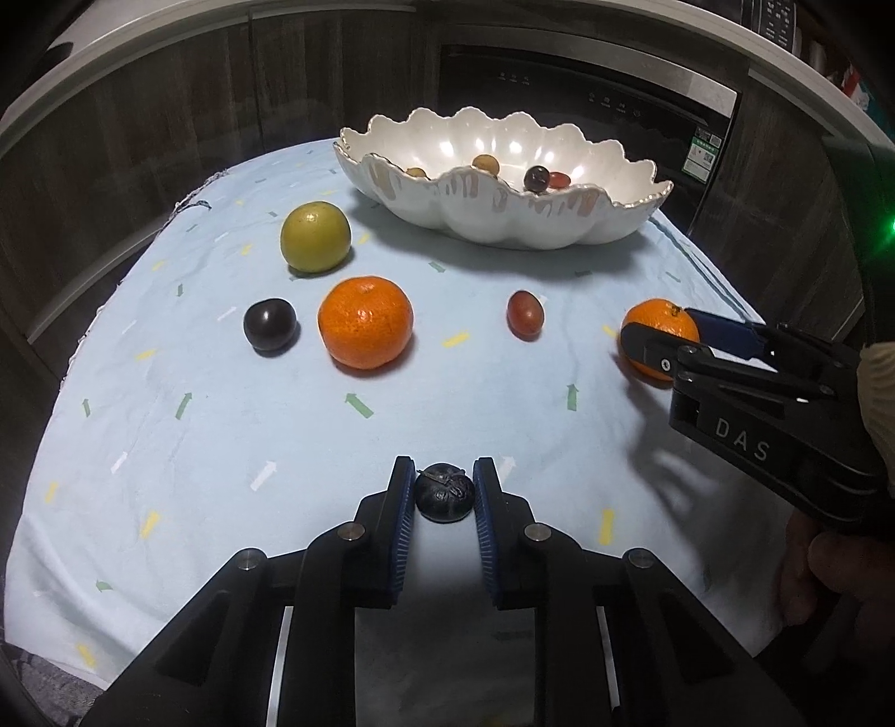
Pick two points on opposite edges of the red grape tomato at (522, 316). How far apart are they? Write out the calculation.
Physical size ≈ 2.0 cm
Edges: (506, 316), (544, 316)
Size in pixels = 544 - 506 = 38 px
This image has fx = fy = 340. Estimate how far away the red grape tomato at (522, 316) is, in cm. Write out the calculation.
Depth = focal length × physical size / size in pixels = 340 × 2.0 / 38 = 17.9 cm
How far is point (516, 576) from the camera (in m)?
0.06
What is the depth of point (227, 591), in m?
0.05
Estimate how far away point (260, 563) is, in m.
0.06
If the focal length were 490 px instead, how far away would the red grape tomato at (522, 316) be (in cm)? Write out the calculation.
Depth = focal length × physical size / size in pixels = 490 × 2.0 / 38 = 25.8 cm
